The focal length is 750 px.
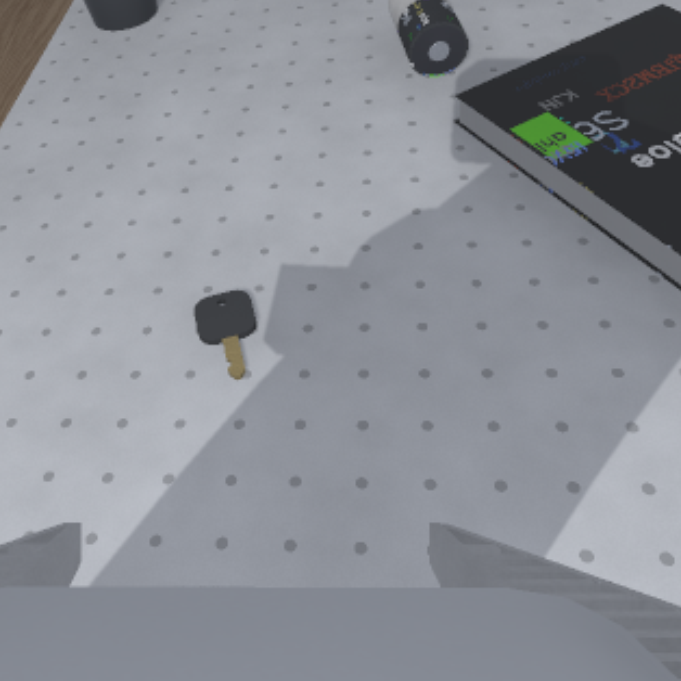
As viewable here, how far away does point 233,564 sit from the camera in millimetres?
251

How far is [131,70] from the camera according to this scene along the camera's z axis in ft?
1.492

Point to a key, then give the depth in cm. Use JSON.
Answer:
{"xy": [226, 324], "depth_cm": 31.2}

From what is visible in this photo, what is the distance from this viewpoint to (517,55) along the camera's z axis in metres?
0.427

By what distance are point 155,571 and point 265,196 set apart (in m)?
0.190

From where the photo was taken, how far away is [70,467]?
27.8cm

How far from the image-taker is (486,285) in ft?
1.049

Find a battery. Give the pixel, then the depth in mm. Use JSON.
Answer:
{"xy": [428, 24], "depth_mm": 396}

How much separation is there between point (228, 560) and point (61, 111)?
30.6 centimetres

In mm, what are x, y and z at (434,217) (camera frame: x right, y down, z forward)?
(43, -57, 348)

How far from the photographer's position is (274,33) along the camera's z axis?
0.468 m

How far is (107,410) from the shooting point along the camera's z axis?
292 mm

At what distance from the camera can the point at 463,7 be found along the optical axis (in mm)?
467

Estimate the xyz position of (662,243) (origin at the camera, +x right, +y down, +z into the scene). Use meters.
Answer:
(0.127, -0.039, 0.308)
